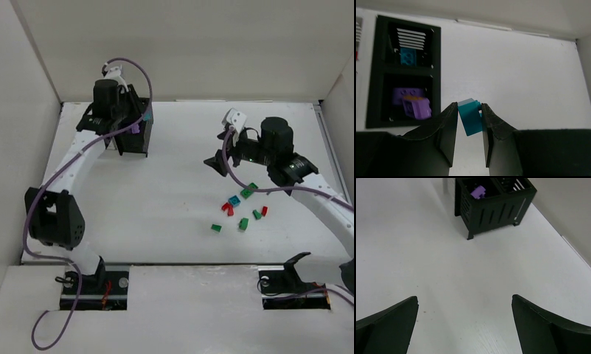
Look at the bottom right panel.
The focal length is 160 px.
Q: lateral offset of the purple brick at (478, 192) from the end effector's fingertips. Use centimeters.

right by 2.7 centimeters

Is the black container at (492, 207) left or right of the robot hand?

right

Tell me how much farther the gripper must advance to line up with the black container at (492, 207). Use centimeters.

31.2 centimeters

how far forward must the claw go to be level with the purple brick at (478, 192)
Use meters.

0.321 meters

